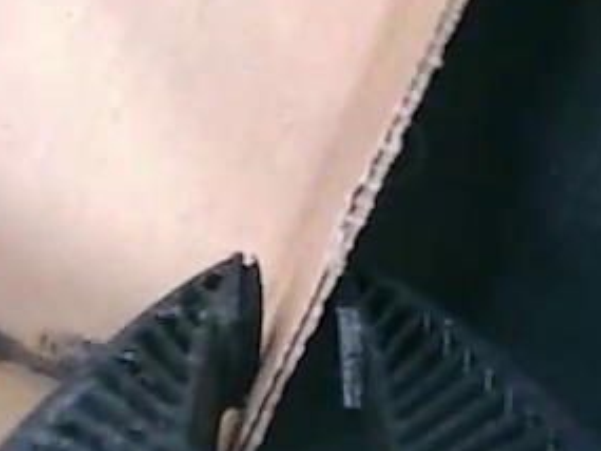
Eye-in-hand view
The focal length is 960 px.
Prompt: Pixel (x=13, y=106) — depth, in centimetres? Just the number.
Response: 15.7

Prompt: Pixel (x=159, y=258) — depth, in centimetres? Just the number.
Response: 15.6

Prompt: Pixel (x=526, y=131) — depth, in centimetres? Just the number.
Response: 15.5

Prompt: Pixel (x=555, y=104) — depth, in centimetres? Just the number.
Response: 15.5

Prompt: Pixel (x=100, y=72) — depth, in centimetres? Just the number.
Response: 15.5

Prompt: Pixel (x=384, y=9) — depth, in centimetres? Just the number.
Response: 15.0

